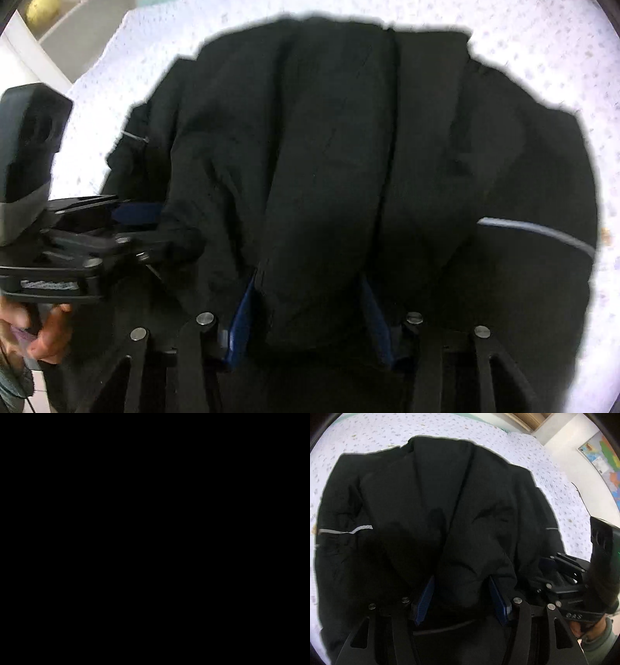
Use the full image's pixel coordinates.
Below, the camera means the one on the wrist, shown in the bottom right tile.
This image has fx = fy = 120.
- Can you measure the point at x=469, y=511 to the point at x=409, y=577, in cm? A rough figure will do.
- The distance is about 10 cm.
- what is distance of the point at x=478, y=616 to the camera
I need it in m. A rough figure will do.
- Its depth is about 0.11 m.
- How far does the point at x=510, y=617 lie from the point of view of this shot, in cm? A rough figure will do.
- 6 cm, roughly.
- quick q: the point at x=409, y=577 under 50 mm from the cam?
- no
